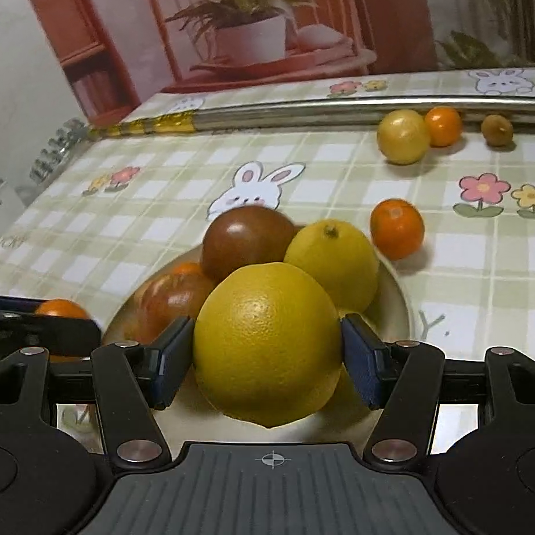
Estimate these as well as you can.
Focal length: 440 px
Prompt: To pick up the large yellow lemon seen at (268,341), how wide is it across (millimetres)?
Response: 44 millimetres

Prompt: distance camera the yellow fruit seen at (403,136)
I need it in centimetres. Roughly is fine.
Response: 33 centimetres

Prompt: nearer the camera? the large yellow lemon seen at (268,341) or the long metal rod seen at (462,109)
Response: the large yellow lemon

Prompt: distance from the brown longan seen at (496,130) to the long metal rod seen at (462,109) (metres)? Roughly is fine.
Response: 0.05 metres

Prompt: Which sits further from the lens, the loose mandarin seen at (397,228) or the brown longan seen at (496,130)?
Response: the brown longan

